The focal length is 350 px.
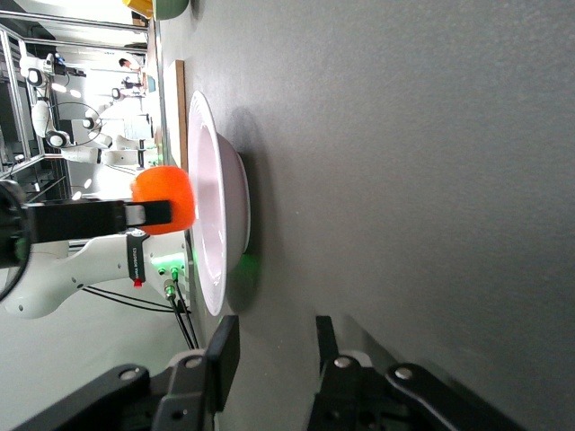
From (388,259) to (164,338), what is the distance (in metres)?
0.91

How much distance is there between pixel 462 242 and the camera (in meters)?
0.10

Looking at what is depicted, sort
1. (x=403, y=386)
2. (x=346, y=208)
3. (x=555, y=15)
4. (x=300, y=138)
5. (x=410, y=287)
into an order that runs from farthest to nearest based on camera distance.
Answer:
(x=300, y=138), (x=346, y=208), (x=410, y=287), (x=403, y=386), (x=555, y=15)

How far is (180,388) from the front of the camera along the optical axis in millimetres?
100

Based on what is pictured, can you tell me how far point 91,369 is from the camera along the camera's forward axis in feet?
2.65

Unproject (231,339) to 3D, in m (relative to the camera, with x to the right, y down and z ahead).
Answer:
(-0.025, 0.052, 0.146)

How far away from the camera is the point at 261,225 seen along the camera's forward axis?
0.28 m

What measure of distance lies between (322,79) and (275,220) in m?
0.11

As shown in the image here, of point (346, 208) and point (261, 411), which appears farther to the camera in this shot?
point (261, 411)

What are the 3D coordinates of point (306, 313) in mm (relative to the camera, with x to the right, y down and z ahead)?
(10, 59, 213)

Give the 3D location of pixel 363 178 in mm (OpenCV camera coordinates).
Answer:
(31, -16, 146)

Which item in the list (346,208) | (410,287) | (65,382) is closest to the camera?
(410,287)

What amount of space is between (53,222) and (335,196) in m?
0.21

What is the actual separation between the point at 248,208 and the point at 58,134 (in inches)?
103.29

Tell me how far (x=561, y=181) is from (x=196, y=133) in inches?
13.97

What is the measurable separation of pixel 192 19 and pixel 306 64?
46.6 centimetres

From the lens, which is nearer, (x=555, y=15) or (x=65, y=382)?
(x=555, y=15)

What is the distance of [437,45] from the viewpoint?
0.342ft

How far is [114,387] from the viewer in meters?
0.10

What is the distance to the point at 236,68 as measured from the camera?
31.8cm

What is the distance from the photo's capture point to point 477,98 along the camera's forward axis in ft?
0.31

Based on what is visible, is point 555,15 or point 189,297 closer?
point 555,15

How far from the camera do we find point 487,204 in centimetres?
9.3
